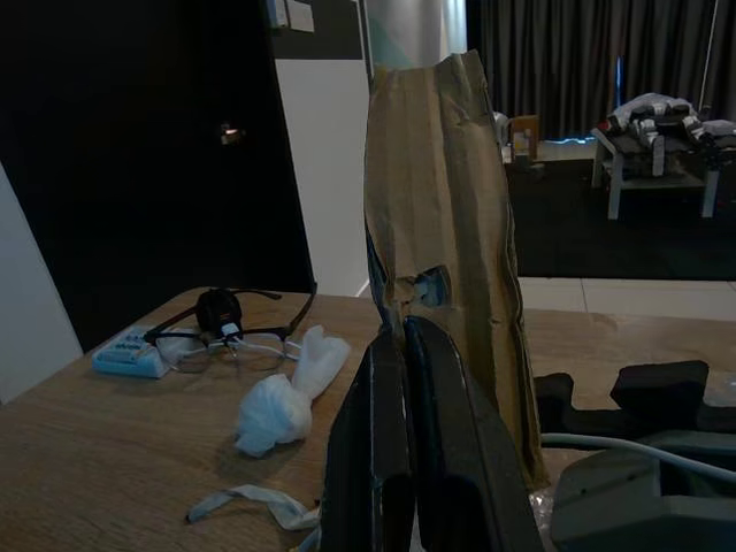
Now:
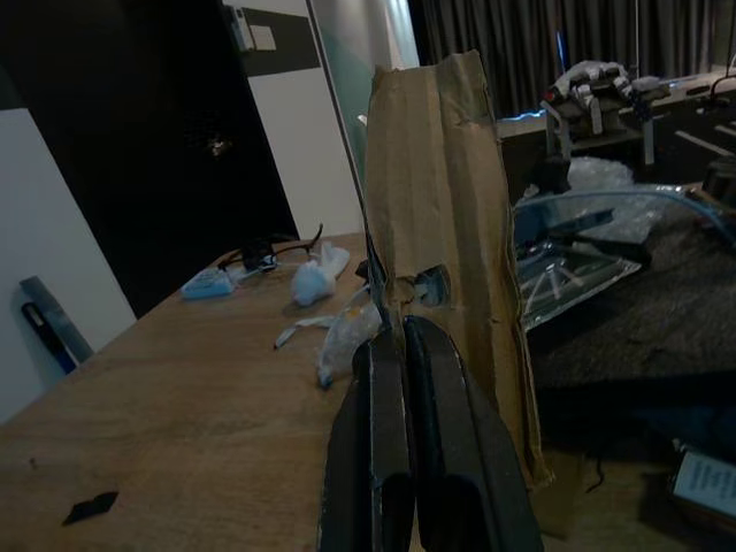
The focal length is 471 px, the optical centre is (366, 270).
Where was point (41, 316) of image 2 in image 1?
out of view
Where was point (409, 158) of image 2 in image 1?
moved
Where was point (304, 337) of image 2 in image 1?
out of view
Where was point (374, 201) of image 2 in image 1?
moved
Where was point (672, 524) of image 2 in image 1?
out of view
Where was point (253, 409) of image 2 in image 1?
out of view
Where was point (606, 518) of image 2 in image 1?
out of view
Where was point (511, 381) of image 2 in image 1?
on the gripper
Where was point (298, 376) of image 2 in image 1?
out of view
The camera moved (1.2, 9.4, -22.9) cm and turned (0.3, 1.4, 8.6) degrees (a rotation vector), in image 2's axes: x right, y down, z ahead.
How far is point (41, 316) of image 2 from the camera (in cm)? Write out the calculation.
In image 1: out of view, so can't triangulate
Estimated depth ≈ 83.7 cm
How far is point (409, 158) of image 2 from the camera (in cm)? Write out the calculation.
In image 1: it moved, so can't triangulate
Estimated depth ≈ 14.5 cm
